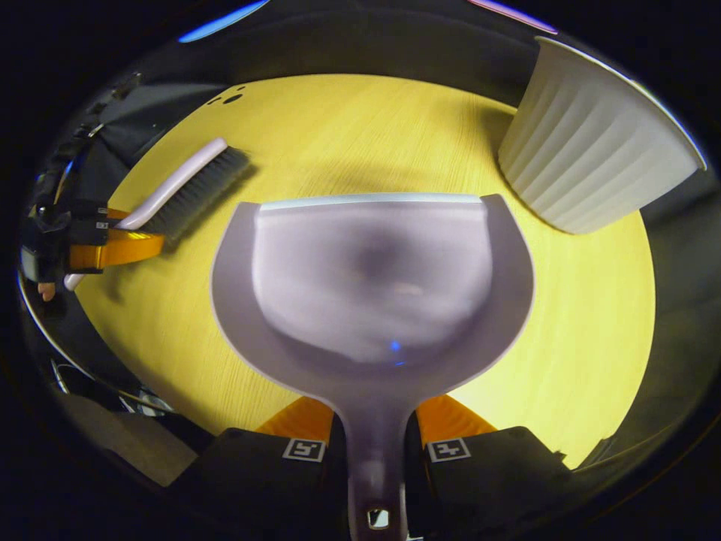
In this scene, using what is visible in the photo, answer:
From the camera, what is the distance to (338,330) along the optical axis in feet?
0.528

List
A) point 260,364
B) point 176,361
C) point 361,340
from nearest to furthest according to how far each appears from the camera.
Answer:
point 260,364
point 361,340
point 176,361

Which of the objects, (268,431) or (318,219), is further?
(318,219)

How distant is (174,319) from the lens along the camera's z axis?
198 millimetres

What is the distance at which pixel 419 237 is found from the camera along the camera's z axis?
0.166m

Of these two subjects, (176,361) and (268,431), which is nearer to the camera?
(268,431)

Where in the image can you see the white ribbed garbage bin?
(589, 155)

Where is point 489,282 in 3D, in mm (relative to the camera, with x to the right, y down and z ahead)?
(91, 9, 152)

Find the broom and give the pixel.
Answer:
(184,191)

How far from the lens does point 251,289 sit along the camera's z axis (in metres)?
0.164

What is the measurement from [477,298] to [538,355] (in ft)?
0.367

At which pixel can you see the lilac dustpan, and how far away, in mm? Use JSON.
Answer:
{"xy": [372, 279], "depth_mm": 168}

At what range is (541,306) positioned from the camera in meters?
0.182

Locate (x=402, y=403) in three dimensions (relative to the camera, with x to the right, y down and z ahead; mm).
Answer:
(21, 77, 104)

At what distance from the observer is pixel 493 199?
154mm

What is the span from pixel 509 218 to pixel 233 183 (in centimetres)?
29.5

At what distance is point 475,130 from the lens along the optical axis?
0.875 ft

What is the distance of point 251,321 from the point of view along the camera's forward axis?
14.5 cm

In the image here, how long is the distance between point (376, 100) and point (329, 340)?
1.323 ft

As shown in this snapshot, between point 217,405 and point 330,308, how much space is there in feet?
0.555
